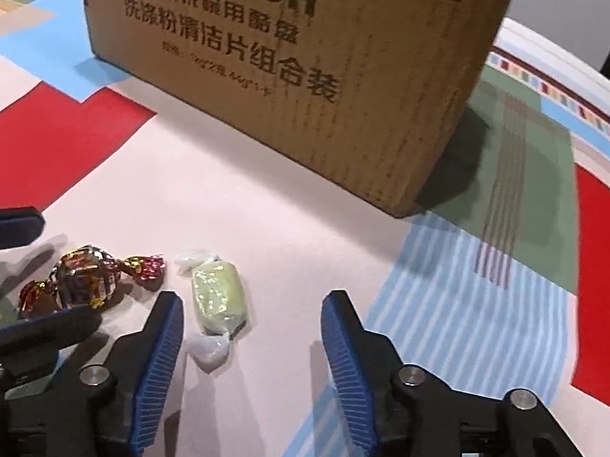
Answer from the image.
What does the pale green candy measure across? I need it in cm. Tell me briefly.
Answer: It measures about 1.8 cm.
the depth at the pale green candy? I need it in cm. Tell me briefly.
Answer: 14.0 cm or so.
